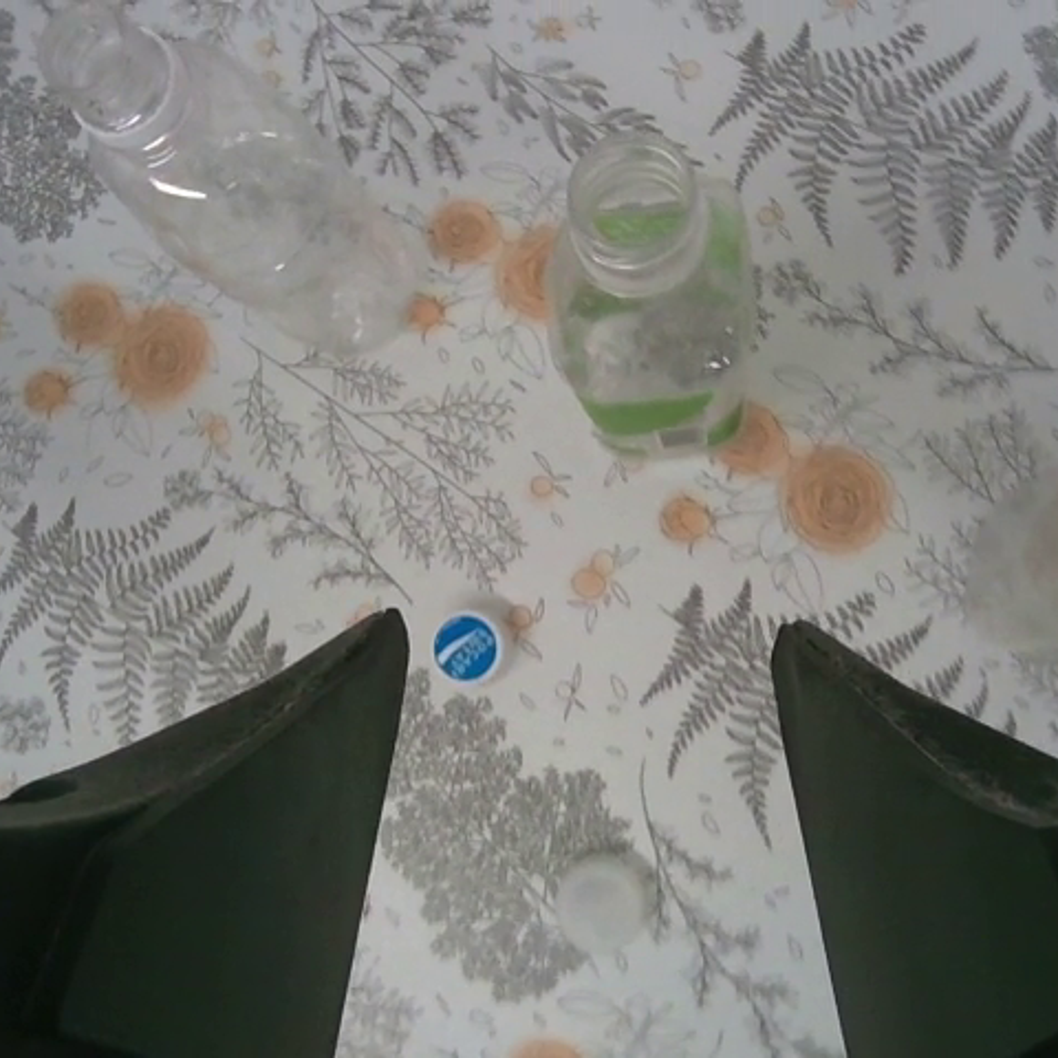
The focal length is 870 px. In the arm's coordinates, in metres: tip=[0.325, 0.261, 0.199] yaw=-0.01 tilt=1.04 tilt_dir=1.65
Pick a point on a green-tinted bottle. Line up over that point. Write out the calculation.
Green-tinted bottle: at (653, 309)
Spot straight below the gripper: (665, 658)
Gap right in the image ≈ 0.008 m
Gap up in the image ≈ 0.080 m
Image right, in the arm's axes = (cos(yaw), sin(yaw)) = (cos(-0.01), sin(-0.01)) = (1.000, -0.010)
Image up, in the arm's axes = (-sin(yaw), cos(yaw)) = (0.010, 1.000)
Move = gap right × image right + gap up × image up = 0.008 × (1.000, -0.010) + 0.080 × (0.010, 1.000) = (0.009, 0.080) m
Goal = tip + move = (0.325, 0.261) + (0.009, 0.080) = (0.334, 0.341) m
Distance to move = √(0.009² + 0.080²) = 0.081 m
Lined up to begin with (within 0.02 m)? 0.081 ≥ 0.02, so no
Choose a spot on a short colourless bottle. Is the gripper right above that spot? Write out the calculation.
Short colourless bottle: at (230, 166)
Spot straight below the gripper: (665, 658)
Gap right in the image ≈ -0.111 m
Gap up in the image ≈ 0.133 m
Image right, in the arm's axes = (cos(yaw), sin(yaw)) = (cos(-0.01), sin(-0.01)) = (1.000, -0.010)
Image up, in the arm's axes = (-sin(yaw), cos(yaw)) = (0.010, 1.000)
Move = gap right × image right + gap up × image up = -0.111 × (1.000, -0.010) + 0.133 × (0.010, 1.000) = (-0.110, 0.134) m
Goal = tip + move = (0.325, 0.261) + (-0.110, 0.134) = (0.215, 0.395) m
Distance to move = √((-0.110)² + 0.134²) = 0.173 m
Lined up (within 0.02 m)? 0.173 ≥ 0.02, so no
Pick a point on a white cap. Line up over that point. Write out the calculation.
White cap: at (605, 895)
Spot straight below the gripper: (665, 658)
Gap right in the image ≈ -0.022 m
Gap up in the image ≈ -0.087 m
Image right, in the arm's axes = (cos(yaw), sin(yaw)) = (cos(-0.01), sin(-0.01)) = (1.000, -0.010)
Image up, in the arm's axes = (-sin(yaw), cos(yaw)) = (0.010, 1.000)
Move = gap right × image right + gap up × image up = -0.022 × (1.000, -0.010) + (-0.087) × (0.010, 1.000) = (-0.023, -0.087) m
Goal = tip + move = (0.325, 0.261) + (-0.023, -0.087) = (0.302, 0.174) m
Distance to move = √((-0.023)² + (-0.087)²) = 0.090 m
Lined up to begin with (within 0.02 m)? 0.090 ≥ 0.02, so no
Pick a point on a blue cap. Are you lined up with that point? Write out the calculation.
Blue cap: at (472, 644)
Spot straight below the gripper: (665, 658)
Gap right in the image ≈ -0.070 m
Gap up in the image ≈ 0.004 m
Image right, in the arm's axes = (cos(yaw), sin(yaw)) = (cos(-0.01), sin(-0.01)) = (1.000, -0.010)
Image up, in the arm's axes = (-sin(yaw), cos(yaw)) = (0.010, 1.000)
Move = gap right × image right + gap up × image up = -0.070 × (1.000, -0.010) + 0.004 × (0.010, 1.000) = (-0.070, 0.005) m
Goal = tip + move = (0.325, 0.261) + (-0.070, 0.005) = (0.255, 0.266) m
Distance to move = √((-0.070)² + 0.005²) = 0.070 m
Lined up (within 0.02 m)? 0.070 ≥ 0.02, so no
